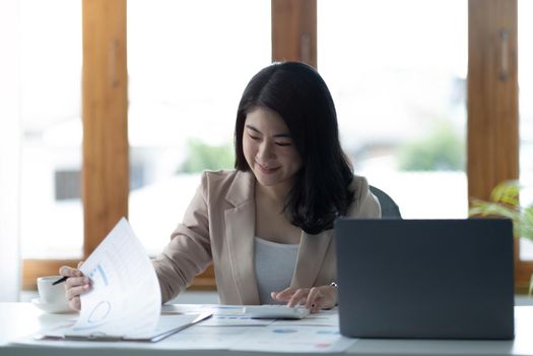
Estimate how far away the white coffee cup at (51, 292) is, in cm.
197.9
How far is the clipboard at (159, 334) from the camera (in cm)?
163.8
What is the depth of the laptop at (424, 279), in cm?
155.5
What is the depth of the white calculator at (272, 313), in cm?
183.3
